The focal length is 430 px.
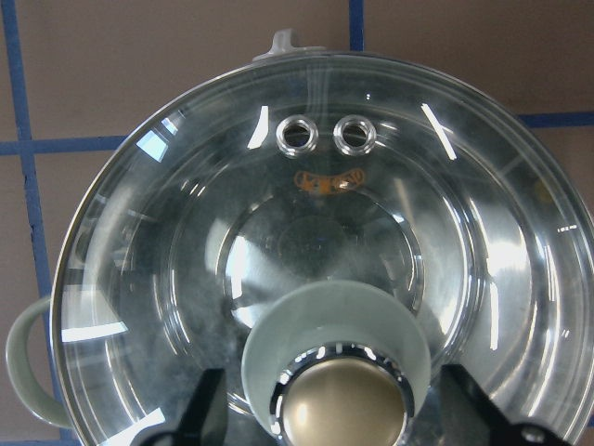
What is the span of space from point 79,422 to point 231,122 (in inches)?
5.80

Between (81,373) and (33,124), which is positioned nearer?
(81,373)

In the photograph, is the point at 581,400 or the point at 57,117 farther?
the point at 57,117

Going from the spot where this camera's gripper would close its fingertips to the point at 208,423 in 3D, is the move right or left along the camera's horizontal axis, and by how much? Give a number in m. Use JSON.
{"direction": "left", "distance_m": 0.037}

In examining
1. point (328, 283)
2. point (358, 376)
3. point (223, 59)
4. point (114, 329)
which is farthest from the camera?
point (223, 59)

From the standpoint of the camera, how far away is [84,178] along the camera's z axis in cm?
31.0

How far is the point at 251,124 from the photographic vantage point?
19.4cm

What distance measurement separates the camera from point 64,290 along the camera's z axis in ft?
0.594

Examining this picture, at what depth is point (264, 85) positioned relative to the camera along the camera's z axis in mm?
179

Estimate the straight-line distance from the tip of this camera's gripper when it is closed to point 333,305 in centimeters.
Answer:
3.2

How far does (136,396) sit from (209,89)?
147 millimetres

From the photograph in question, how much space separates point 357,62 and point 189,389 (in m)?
0.183

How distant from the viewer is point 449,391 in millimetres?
141

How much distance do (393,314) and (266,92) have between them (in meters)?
0.104

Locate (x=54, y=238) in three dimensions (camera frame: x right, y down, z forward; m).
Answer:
(-0.184, 0.013, 0.317)

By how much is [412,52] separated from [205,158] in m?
0.179

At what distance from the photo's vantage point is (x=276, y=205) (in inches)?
9.59

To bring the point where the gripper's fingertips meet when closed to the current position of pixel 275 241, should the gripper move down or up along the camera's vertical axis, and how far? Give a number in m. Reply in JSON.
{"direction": "up", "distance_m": 0.048}

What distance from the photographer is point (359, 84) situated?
0.178 meters

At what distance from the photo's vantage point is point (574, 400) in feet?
0.620

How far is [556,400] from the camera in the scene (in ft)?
0.635

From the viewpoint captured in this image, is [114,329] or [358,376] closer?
[358,376]

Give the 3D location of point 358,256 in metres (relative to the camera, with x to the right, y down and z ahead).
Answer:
(0.034, 0.022, 0.259)

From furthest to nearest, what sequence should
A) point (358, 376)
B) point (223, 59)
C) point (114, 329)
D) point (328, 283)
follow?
point (223, 59) → point (114, 329) → point (328, 283) → point (358, 376)

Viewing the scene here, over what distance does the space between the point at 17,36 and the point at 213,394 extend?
0.975 ft

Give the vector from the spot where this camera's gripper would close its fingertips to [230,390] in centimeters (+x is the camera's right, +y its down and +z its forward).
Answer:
(-5.1, 3.6, 8.2)

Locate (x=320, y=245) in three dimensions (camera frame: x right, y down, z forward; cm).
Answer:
(1.1, 1.5, 25.6)
